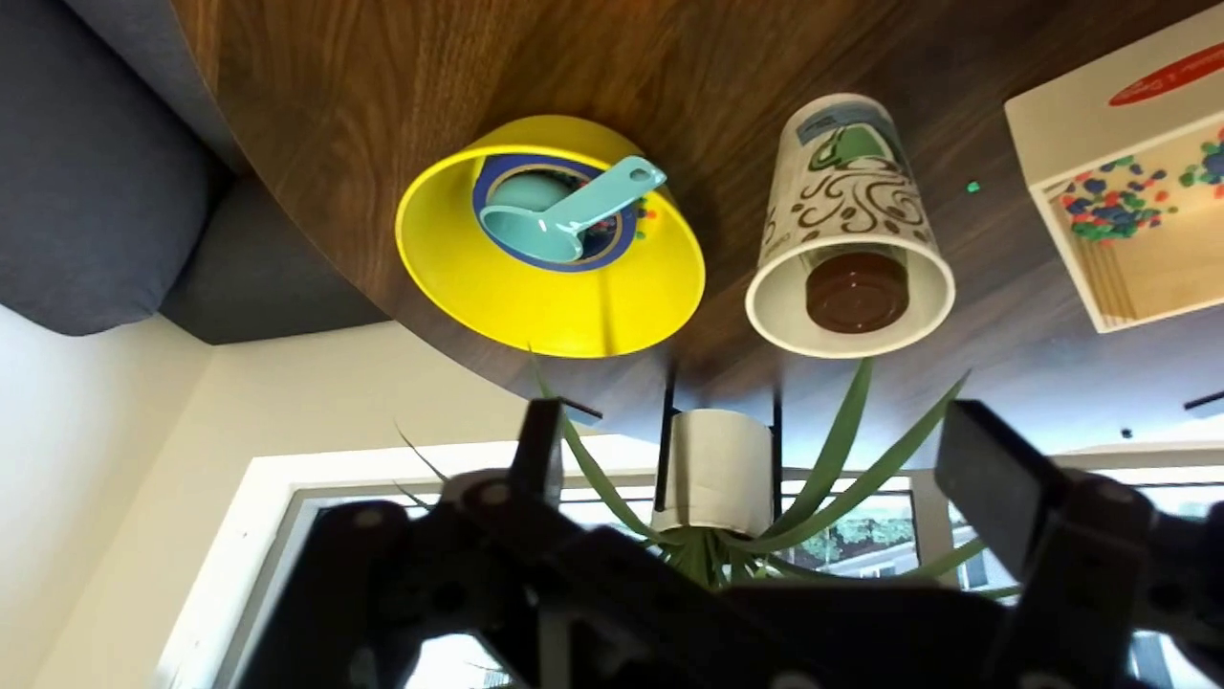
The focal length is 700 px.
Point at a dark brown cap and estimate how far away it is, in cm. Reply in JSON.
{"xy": [856, 280], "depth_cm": 30.1}
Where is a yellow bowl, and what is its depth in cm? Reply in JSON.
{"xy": [593, 314], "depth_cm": 46.9}
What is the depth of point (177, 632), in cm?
125.3
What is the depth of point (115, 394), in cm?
142.4
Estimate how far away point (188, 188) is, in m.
1.298
